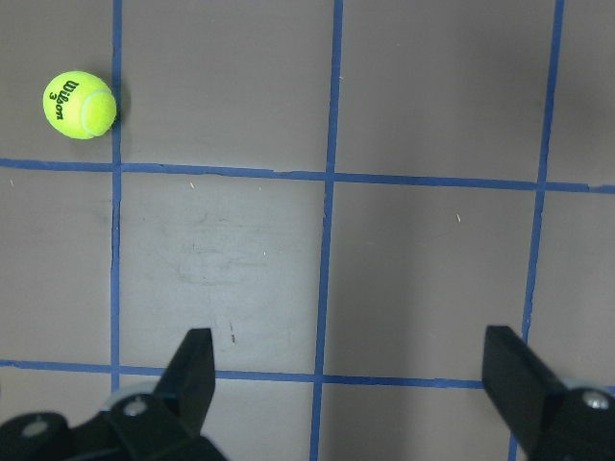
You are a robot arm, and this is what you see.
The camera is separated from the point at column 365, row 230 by 51.2 cm.
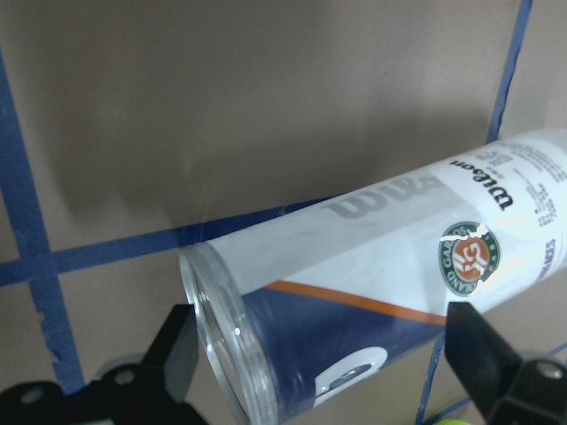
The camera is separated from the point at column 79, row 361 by 17.8 cm.
